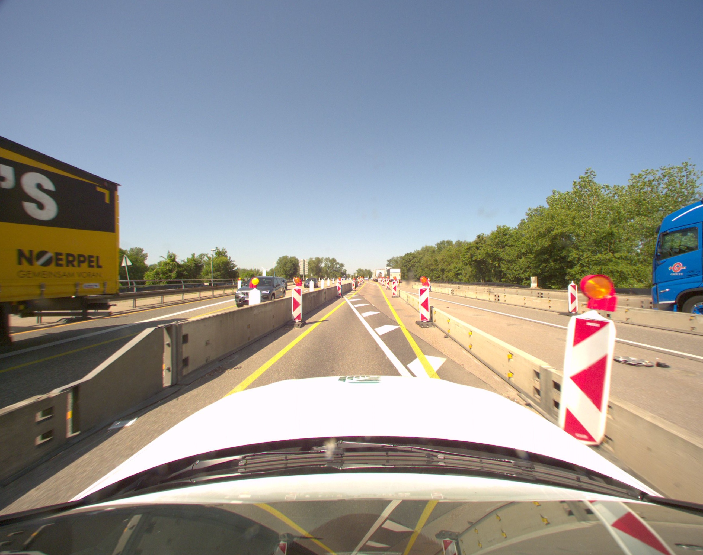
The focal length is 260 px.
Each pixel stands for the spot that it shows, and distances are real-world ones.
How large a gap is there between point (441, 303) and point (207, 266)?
1126 inches

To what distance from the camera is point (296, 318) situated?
8.48m

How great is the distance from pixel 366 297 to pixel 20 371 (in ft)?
54.8

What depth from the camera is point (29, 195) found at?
5.10 m

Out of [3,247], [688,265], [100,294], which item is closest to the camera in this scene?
[3,247]

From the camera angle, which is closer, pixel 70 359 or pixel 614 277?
pixel 70 359

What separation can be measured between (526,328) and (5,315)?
1156 cm

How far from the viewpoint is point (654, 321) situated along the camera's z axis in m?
7.53

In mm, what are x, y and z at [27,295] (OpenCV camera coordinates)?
(-6317, 370, 5047)

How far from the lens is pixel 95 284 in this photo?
652 centimetres

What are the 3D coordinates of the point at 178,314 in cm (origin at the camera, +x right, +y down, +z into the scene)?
(-734, 158, 1084)

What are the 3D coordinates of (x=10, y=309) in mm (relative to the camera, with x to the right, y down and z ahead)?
(-6357, 609, 4834)

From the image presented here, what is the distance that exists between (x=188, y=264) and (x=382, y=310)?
2228cm

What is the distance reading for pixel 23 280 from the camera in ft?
16.5

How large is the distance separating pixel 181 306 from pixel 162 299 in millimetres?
1800

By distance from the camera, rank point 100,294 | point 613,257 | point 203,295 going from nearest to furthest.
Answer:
point 100,294 → point 203,295 → point 613,257

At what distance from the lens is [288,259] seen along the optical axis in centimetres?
7545

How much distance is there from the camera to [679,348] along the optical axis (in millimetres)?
5368

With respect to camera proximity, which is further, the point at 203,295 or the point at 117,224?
the point at 203,295

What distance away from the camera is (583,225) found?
26.1 meters

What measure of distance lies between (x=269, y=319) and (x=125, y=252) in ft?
14.8

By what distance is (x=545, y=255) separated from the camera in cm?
3095

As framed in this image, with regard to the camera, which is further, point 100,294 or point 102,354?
point 100,294
